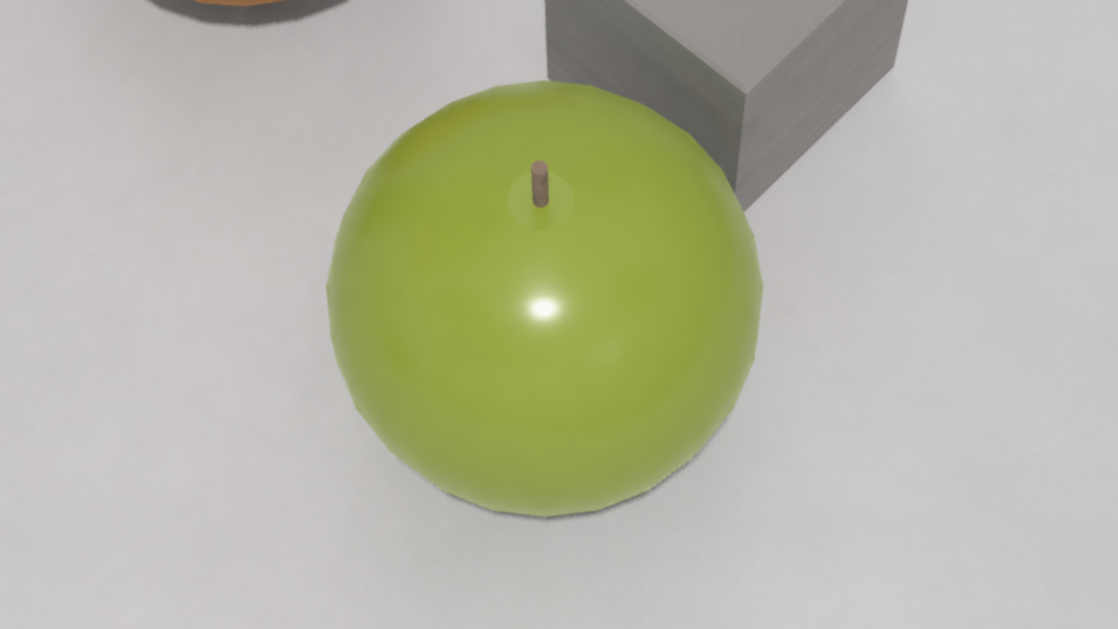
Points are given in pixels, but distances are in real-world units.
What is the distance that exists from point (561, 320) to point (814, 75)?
0.085 m

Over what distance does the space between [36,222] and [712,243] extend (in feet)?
0.458

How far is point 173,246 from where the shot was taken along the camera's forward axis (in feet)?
1.404

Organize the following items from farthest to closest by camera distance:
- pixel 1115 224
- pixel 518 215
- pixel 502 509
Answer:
pixel 1115 224
pixel 502 509
pixel 518 215

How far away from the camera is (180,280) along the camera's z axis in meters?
0.425

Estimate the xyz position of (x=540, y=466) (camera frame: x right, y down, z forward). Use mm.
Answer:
(-3, 24, 360)

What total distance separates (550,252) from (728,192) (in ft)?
0.125

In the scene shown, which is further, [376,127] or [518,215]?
[376,127]

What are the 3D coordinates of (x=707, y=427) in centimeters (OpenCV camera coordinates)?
(2.4, 1.8, 37.2)

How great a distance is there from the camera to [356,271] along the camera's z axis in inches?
14.37

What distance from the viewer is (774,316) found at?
0.420 m

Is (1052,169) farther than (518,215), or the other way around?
(1052,169)

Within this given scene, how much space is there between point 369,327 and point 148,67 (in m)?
0.109

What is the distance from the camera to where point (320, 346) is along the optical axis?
419 millimetres

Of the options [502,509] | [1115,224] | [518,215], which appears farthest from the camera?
[1115,224]

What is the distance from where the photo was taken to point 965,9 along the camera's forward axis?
449 mm

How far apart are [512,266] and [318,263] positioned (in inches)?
3.28

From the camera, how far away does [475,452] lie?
360 mm

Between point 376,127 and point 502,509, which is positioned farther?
point 376,127

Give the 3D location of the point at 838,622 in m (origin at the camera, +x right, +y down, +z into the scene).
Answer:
(0.048, 0.053, 0.394)

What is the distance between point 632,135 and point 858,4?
0.197 ft

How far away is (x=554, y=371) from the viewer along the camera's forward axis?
351 mm

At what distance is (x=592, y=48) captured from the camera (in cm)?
41.8
